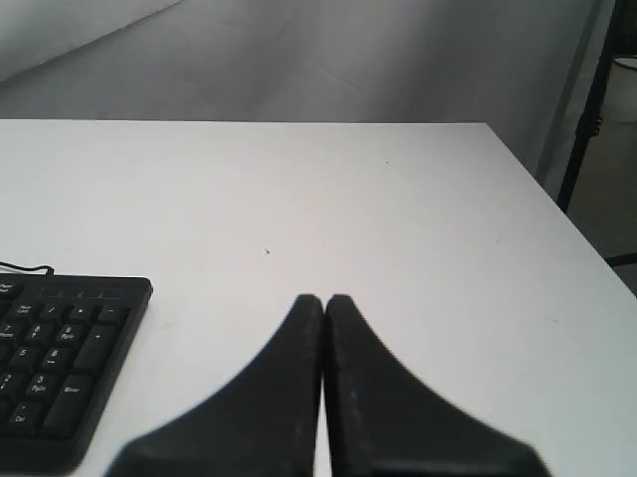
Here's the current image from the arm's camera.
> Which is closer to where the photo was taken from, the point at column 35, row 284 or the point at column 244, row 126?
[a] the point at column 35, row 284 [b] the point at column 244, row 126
[a] the point at column 35, row 284
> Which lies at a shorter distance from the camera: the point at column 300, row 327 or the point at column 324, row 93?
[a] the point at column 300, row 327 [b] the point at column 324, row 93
[a] the point at column 300, row 327
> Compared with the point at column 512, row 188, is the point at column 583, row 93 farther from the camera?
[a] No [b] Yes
[b] Yes
